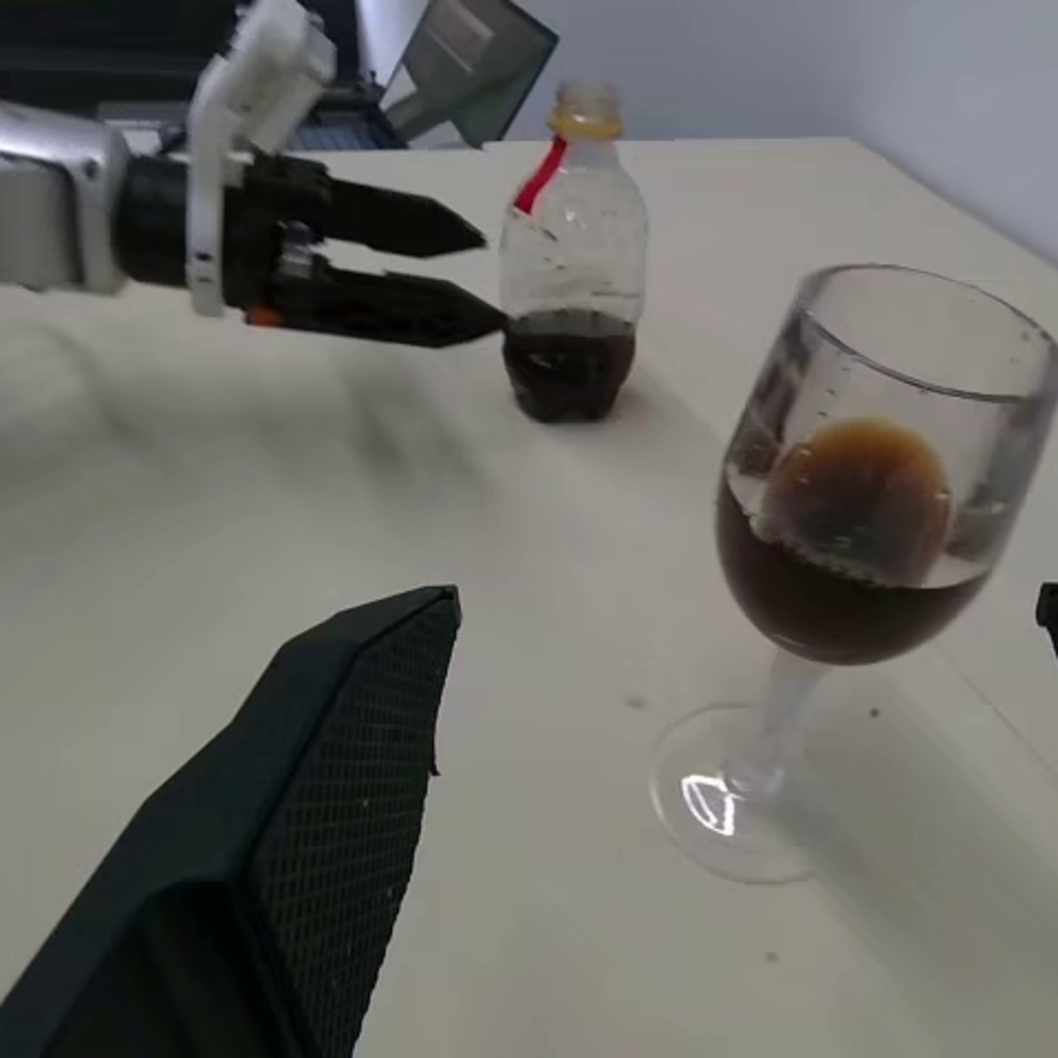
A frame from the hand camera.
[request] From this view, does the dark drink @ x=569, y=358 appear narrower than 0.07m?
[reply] Yes
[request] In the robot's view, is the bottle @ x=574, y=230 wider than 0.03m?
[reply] Yes
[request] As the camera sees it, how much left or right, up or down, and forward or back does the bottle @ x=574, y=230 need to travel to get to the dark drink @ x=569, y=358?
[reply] 0.005m to the left / 0.046m down / 0.034m forward
